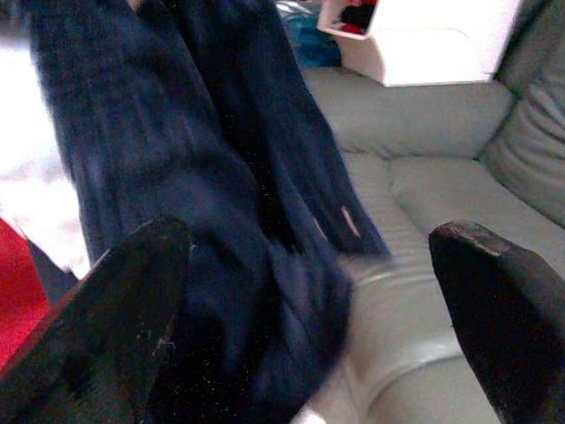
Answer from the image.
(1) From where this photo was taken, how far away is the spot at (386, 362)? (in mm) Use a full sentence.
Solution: The spot at (386, 362) sits 498 mm from the camera.
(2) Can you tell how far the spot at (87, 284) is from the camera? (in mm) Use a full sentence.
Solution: The distance from the camera to the spot at (87, 284) is 68 mm.
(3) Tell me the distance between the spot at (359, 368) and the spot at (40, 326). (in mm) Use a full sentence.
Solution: From the spot at (359, 368) to the spot at (40, 326) it is 539 mm.
